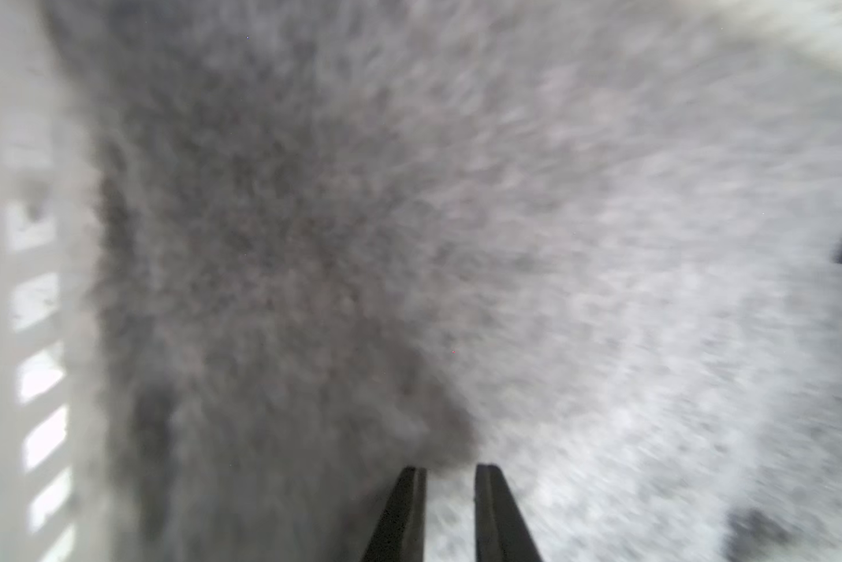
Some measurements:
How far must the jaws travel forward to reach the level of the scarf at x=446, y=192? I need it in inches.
0.7 inches

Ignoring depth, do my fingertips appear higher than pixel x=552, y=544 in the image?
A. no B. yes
B. yes

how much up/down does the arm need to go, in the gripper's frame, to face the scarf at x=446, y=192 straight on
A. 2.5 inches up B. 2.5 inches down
A. 2.5 inches up

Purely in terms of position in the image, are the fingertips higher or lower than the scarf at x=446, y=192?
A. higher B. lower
B. lower

